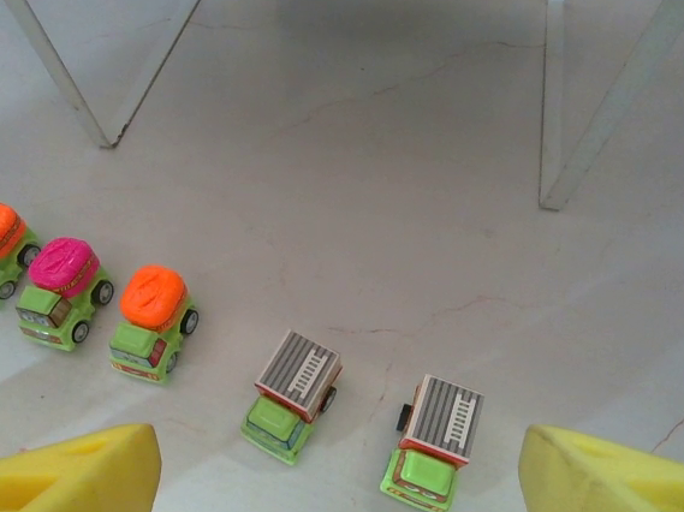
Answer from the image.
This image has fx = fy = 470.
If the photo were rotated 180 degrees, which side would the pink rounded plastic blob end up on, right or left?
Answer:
right
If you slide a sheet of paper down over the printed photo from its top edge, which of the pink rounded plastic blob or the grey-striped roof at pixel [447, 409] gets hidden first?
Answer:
the pink rounded plastic blob
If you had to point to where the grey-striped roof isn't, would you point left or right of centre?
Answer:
left
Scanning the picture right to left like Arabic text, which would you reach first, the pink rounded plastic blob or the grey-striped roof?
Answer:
the grey-striped roof
